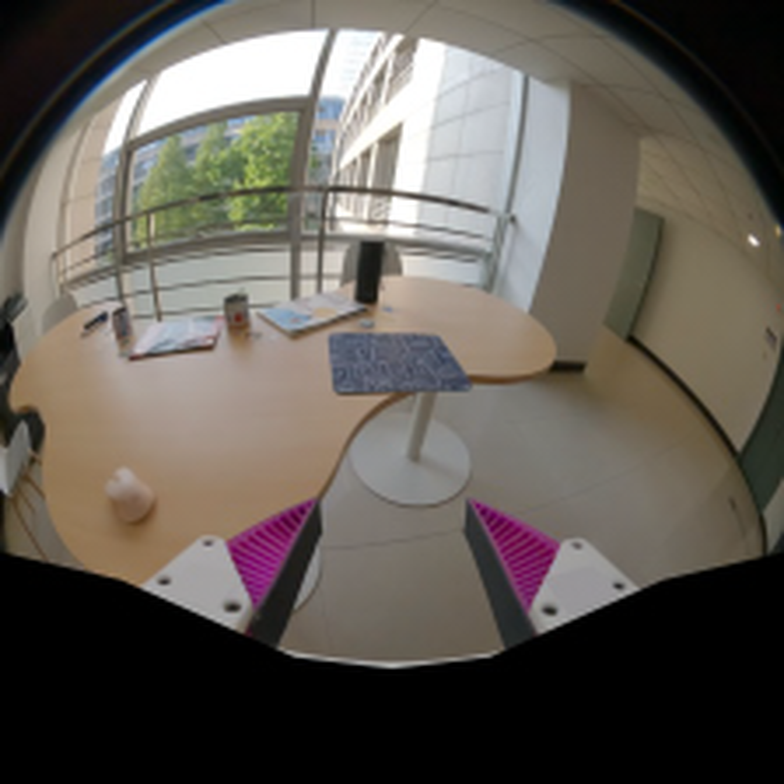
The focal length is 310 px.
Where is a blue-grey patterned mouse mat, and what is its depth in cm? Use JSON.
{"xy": [397, 362], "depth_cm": 70.8}
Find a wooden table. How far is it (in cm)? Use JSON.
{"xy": [211, 421], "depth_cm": 47.8}
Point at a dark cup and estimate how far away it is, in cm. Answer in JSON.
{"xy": [239, 313], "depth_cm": 71.7}
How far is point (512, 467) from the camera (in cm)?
148.6
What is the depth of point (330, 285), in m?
2.065
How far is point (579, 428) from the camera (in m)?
1.808
